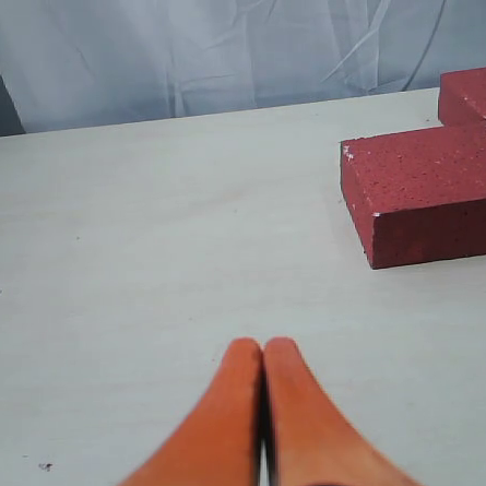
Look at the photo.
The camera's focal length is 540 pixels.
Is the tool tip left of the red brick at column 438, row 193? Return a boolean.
True
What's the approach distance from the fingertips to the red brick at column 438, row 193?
27.4cm.
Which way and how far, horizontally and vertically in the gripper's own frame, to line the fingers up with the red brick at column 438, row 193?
13.0cm right / 3.5cm down.
